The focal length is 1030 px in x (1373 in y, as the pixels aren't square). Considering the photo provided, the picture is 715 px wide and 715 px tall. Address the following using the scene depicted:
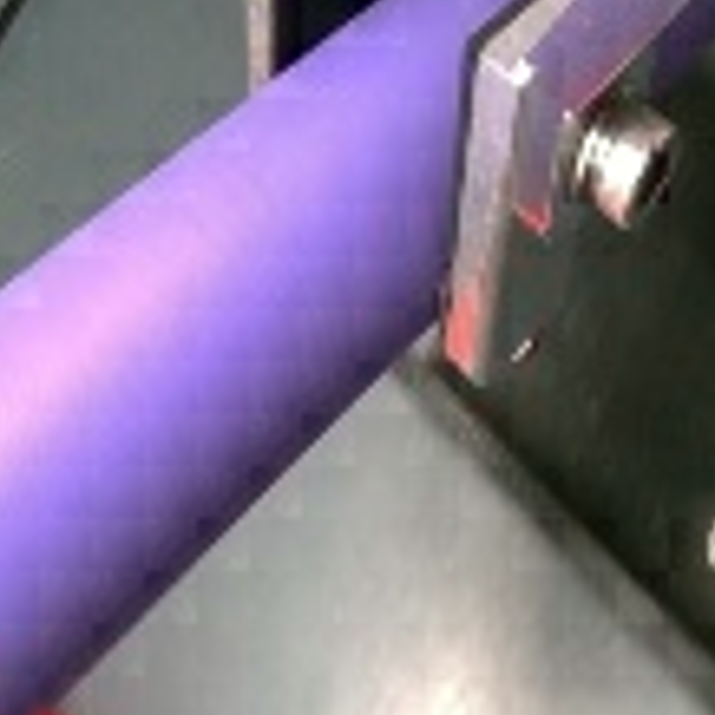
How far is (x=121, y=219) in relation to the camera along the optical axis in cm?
13.4

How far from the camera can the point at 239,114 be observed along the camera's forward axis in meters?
0.147

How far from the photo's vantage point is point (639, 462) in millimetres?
300

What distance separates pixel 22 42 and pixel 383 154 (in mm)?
309

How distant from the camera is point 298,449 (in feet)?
0.470

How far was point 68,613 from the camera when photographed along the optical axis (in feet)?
0.382

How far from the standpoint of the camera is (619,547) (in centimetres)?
29.7

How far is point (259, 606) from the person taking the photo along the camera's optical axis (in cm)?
33.6

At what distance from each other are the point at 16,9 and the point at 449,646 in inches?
10.21

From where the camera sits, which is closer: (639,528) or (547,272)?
(547,272)

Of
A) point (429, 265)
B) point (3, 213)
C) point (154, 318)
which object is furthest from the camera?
point (3, 213)

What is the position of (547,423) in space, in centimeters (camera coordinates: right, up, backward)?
(5.7, -1.5, -31.0)

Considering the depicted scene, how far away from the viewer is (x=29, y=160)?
0.400m

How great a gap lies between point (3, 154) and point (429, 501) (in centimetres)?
20.4

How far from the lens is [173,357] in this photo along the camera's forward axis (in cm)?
12.5

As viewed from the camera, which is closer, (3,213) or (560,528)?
(560,528)

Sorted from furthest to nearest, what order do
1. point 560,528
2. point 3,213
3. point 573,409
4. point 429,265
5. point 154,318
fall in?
point 3,213
point 573,409
point 560,528
point 429,265
point 154,318

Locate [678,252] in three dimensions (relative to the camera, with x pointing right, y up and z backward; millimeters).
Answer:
(95, 23, -308)

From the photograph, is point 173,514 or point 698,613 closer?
point 173,514

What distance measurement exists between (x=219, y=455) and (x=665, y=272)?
211mm

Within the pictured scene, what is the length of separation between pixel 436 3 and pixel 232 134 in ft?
0.125

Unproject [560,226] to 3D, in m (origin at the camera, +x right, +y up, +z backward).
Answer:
(0.028, 0.013, -0.144)

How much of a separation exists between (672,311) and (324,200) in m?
0.192
